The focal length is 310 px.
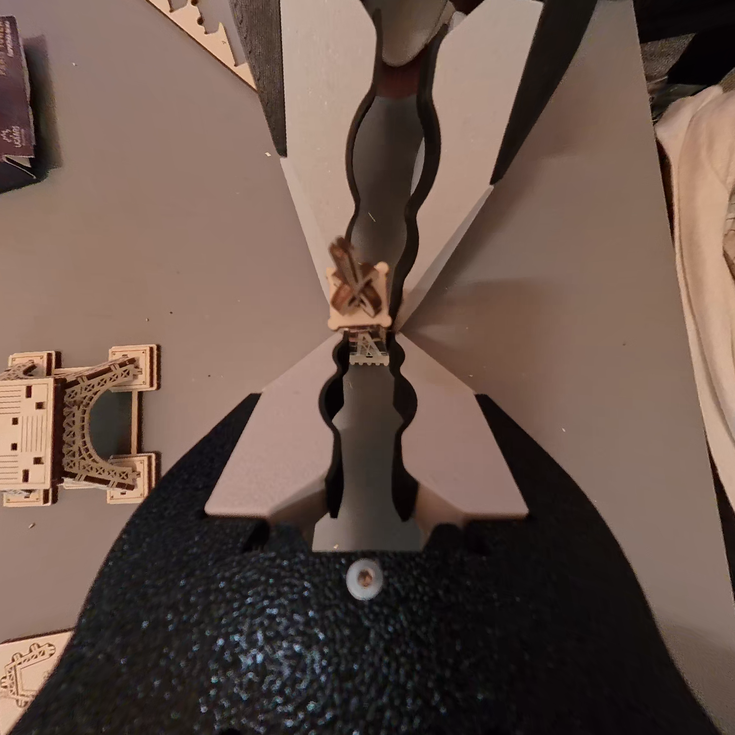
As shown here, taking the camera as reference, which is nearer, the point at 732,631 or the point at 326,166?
the point at 326,166

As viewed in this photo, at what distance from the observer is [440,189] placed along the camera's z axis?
10.0cm

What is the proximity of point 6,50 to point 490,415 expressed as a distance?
0.320m

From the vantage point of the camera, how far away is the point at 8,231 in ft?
0.601

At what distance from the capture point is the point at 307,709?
0.038 meters

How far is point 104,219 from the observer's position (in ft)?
0.591

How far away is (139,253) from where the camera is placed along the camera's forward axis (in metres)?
0.177

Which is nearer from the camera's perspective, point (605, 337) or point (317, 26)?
point (317, 26)

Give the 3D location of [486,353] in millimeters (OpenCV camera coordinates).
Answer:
(62, -7, 160)

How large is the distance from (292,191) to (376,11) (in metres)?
0.049

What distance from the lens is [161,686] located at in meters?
0.040

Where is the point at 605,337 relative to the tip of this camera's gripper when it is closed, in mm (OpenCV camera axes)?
(121, -1, 4)

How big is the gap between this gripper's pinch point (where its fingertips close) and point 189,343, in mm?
101

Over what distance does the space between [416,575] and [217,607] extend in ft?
0.102

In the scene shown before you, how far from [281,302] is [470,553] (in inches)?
5.77

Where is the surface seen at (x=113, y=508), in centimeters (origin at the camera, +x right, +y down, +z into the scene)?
(-13.7, 7.6, 16.6)

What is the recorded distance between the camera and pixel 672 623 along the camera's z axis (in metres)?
0.144

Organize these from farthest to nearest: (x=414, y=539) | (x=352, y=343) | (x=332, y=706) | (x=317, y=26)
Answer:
(x=414, y=539) → (x=352, y=343) → (x=317, y=26) → (x=332, y=706)

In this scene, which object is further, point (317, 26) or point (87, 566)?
point (87, 566)

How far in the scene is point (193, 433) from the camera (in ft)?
0.549

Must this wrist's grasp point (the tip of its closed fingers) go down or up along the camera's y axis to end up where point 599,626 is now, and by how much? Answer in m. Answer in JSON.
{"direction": "down", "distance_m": 0.055}

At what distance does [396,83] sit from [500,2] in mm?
55

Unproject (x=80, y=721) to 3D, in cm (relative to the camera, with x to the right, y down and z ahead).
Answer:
(-3.5, 4.3, 3.7)

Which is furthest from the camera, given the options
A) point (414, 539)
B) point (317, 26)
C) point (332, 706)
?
point (414, 539)

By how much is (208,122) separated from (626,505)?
305mm

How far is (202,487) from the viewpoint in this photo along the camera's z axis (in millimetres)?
68

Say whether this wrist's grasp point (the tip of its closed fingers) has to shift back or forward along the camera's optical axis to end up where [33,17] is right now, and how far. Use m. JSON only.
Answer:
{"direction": "forward", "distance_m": 0.041}
